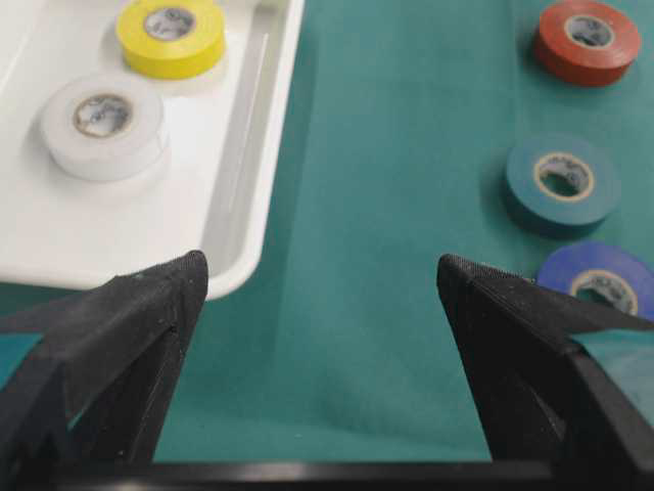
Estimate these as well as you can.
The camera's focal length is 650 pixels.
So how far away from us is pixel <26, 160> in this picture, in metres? Around 0.417 metres.
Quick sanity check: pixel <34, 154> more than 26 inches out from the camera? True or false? false
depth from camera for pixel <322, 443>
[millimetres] Close to 332 millimetres.
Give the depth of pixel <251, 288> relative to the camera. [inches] 14.8 inches, roughly.
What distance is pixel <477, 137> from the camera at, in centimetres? Close to 44.1 centimetres.
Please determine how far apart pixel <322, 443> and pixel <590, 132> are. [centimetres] roughly 28.1 centimetres
